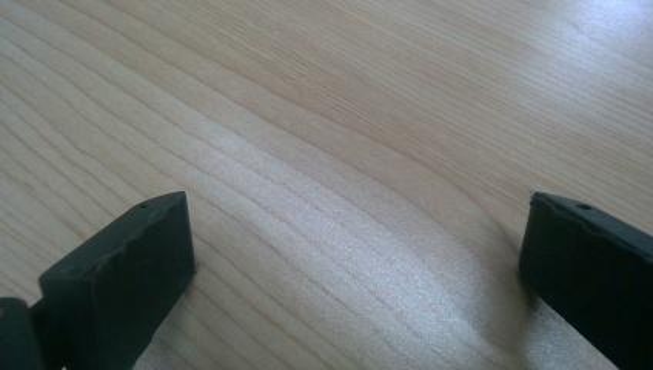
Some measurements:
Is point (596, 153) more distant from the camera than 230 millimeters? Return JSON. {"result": false}
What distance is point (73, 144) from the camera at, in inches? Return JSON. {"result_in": 4.5}
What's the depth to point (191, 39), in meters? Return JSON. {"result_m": 0.137}
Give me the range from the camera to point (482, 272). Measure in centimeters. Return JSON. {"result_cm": 9.6}
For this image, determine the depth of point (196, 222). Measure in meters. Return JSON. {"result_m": 0.102}
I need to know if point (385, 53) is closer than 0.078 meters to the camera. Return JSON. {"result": false}
